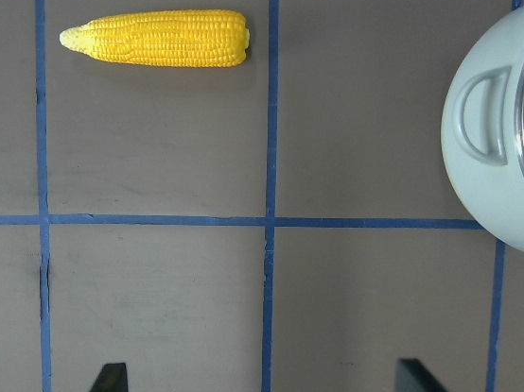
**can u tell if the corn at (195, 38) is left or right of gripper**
left

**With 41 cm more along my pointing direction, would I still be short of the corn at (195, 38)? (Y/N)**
N

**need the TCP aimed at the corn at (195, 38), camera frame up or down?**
up

